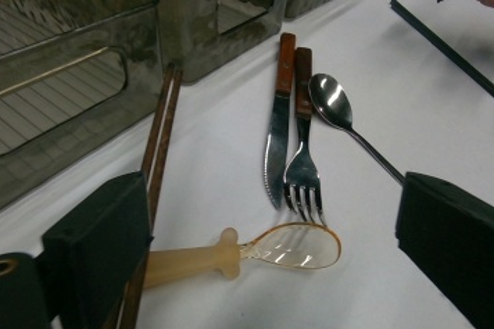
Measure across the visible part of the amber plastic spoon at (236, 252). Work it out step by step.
Real size ≈ 10.4 cm
Edge pixels: (149, 262), (339, 241)
Size in pixels = sqrt((339 - 149)^2 + (262 - 241)^2) = 191 px
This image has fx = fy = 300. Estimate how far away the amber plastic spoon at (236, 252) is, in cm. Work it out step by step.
Depth = focal length * real size / size in pixels = 300 * 10.4 / 191 = 16.3 cm
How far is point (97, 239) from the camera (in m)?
0.067
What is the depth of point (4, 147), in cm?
18.9
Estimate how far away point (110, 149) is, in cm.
20.0
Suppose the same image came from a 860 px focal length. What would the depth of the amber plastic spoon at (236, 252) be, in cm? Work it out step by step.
Depth = focal length * real size / size in pixels = 860 * 10.4 / 191 = 46.8 cm
